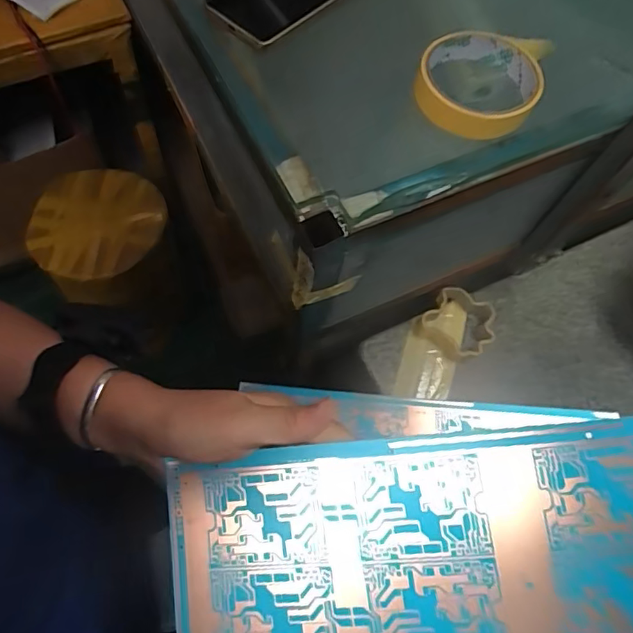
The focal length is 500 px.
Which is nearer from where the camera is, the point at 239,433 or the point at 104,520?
the point at 239,433

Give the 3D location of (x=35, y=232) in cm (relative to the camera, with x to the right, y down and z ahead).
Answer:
(-45.5, -13.7, 75.6)

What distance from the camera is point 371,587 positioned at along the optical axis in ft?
0.901

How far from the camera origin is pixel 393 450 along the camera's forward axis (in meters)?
0.282

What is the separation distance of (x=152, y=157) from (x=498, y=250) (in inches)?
26.42

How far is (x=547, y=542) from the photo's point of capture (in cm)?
27.1

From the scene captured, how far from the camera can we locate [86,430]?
31.1cm

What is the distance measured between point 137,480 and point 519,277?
469 millimetres

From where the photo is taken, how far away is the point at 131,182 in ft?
2.637

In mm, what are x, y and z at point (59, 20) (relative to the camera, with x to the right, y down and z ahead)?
(-355, -409, 636)

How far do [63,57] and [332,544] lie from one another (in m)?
0.718

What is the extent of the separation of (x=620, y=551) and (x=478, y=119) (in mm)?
269

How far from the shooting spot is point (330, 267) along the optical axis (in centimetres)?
35.6

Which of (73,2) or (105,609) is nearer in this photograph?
(105,609)

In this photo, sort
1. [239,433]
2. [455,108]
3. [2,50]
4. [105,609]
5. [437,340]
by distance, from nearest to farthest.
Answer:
[239,433]
[455,108]
[105,609]
[437,340]
[2,50]

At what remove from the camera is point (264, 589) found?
28.0cm

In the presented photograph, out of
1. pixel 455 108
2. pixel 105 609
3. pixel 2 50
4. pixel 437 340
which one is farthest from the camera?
pixel 2 50

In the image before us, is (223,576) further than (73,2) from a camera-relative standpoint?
No

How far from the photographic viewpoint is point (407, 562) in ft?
0.904

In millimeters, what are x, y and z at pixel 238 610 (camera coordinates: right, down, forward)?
(-44, 162, 279)

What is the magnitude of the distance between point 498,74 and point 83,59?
0.580 meters

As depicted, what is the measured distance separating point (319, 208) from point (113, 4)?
1.867 feet

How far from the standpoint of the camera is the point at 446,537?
10.79 inches
